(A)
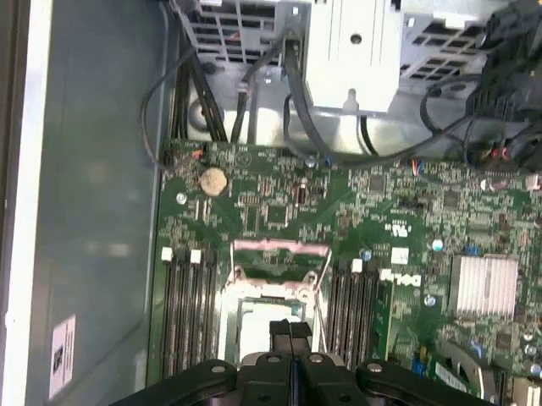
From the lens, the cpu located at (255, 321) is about 251 millimetres away.
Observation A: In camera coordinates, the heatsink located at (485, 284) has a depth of 251 millimetres.
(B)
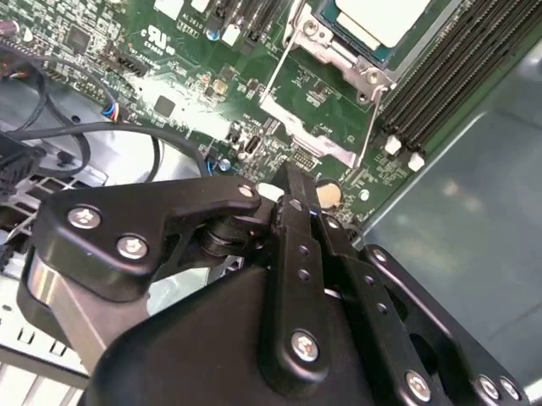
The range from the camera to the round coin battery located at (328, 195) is 238 millimetres.
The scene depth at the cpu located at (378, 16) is 181 millimetres.
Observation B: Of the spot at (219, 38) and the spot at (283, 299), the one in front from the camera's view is the spot at (283, 299).
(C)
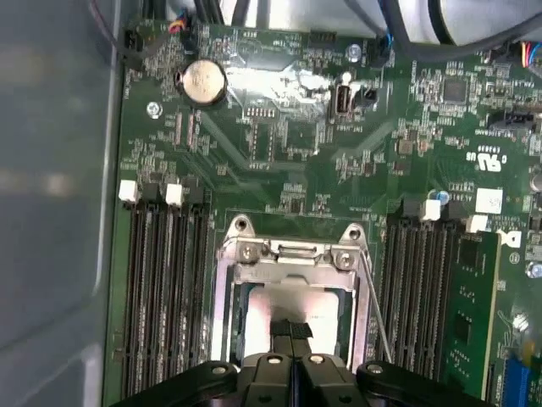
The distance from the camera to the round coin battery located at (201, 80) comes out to 159 millimetres.
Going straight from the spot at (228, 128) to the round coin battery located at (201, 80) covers 25 millimetres.
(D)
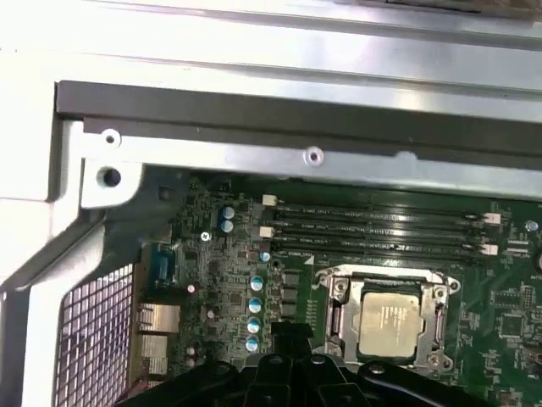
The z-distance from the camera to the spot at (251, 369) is 111 millimetres.
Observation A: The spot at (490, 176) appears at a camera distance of 259 millimetres.
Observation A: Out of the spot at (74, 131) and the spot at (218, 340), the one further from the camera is the spot at (218, 340).
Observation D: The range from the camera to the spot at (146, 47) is 245 millimetres.
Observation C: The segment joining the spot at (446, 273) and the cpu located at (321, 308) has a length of 65 millimetres.
